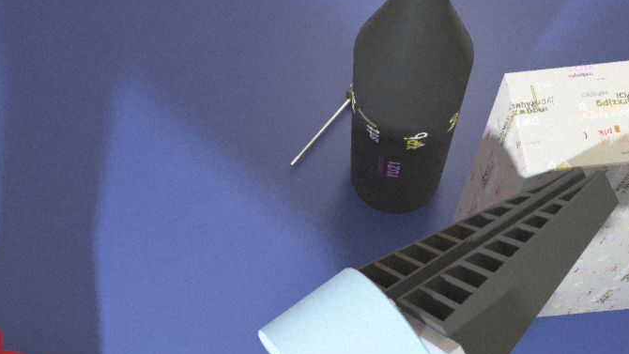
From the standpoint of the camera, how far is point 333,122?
2.289ft

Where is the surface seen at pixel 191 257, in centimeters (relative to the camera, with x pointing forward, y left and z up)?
(65.0, 10.2, -6.7)

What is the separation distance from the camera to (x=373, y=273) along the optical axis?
350 mm

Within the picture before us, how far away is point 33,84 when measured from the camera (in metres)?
0.724

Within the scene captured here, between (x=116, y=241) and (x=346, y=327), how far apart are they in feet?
1.354

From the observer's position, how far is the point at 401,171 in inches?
22.94

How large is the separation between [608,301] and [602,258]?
0.391 ft

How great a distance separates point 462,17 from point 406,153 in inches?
9.32

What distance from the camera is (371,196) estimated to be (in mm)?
645

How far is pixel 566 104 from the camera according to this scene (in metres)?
0.374

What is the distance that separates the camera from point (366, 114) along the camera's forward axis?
0.531m

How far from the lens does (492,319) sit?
288 millimetres

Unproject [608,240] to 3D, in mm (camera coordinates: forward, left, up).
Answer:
(462, -168, -36)
